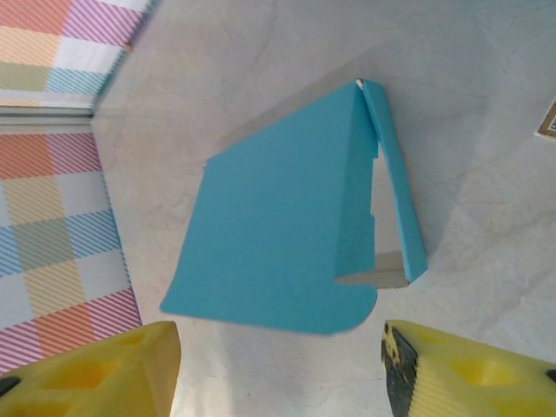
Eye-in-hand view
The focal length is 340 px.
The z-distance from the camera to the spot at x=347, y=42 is 25 cm.
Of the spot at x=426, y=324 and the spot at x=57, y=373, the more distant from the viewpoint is the spot at x=426, y=324.
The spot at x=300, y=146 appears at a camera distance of 24 cm.
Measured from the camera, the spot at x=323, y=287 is 17 cm away.
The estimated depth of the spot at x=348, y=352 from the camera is 30 cm.
